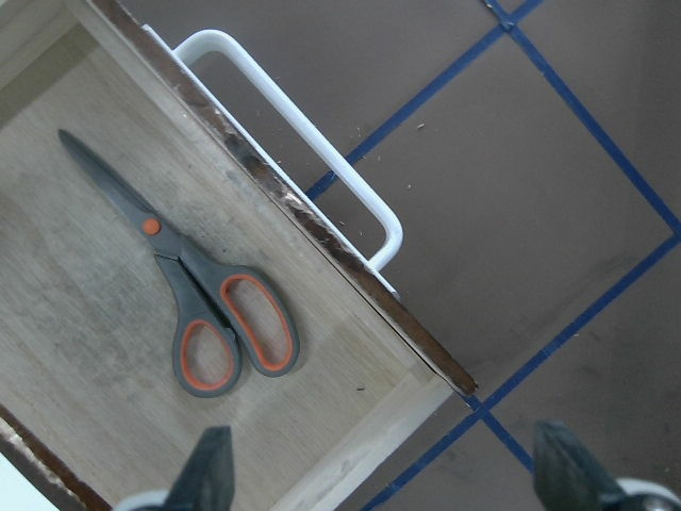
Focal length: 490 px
1. Side offset from my fingertips to the handle at column 195, row 316?
The off-center distance of the handle at column 195, row 316 from the gripper centerline is 10.2 cm left.
2. Sideways adjustment for the scissors at column 202, row 282?
The horizontal offset in the image from the tool tip to the scissors at column 202, row 282 is 9.8 cm left.
3. Guess how far the handle at column 195, row 316 is from the lens.
Seen from the camera, the handle at column 195, row 316 lies at a depth of 29.8 cm.
